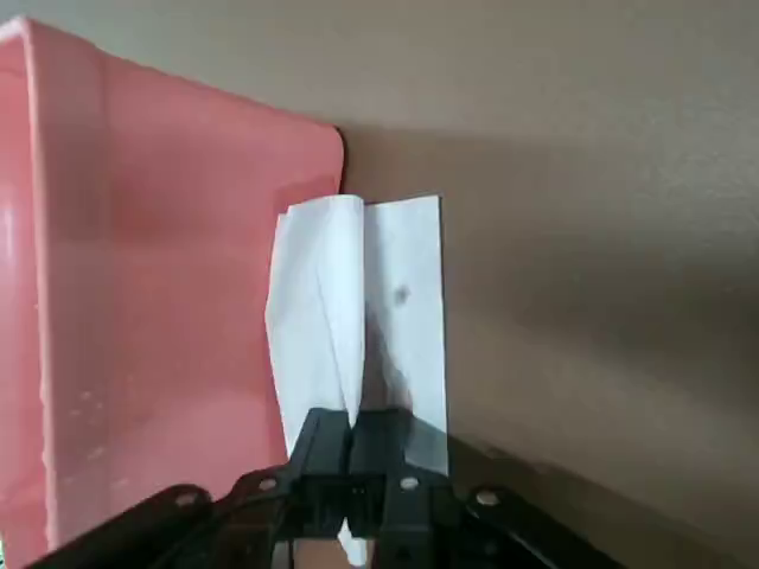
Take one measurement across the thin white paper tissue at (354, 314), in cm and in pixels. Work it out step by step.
Actual span ≈ 7.3 cm
Opposite edges: (350, 196), (358, 408)
Apparent span = √((358 - 350)² + (408 - 196)²) = 212 px
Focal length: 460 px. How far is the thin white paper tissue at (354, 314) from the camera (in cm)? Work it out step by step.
Depth = focal length × actual span / apparent span = 460 × 7.3 / 212 = 15.8 cm
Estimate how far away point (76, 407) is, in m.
0.13
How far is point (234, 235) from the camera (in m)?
0.15
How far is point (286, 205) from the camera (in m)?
0.17
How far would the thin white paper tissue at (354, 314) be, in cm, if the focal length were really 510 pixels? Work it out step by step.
Depth = focal length × actual span / apparent span = 510 × 7.3 / 212 = 17.6 cm
